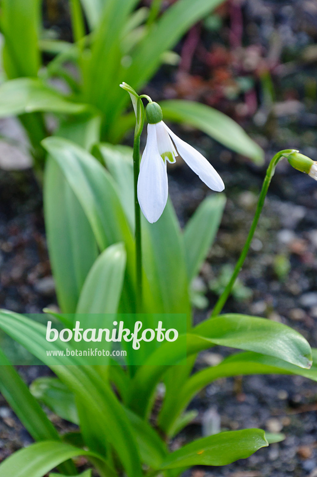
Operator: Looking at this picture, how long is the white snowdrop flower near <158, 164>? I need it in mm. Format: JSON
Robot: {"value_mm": 29}
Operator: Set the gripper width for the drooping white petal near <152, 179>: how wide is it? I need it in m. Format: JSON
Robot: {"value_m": 0.007}
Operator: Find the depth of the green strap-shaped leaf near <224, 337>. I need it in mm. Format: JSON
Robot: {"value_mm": 176}
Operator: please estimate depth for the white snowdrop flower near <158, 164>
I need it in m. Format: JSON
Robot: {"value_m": 0.141}
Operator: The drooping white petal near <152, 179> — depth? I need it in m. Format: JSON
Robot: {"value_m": 0.140}
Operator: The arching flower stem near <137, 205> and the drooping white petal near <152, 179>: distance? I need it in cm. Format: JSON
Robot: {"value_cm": 2.5}
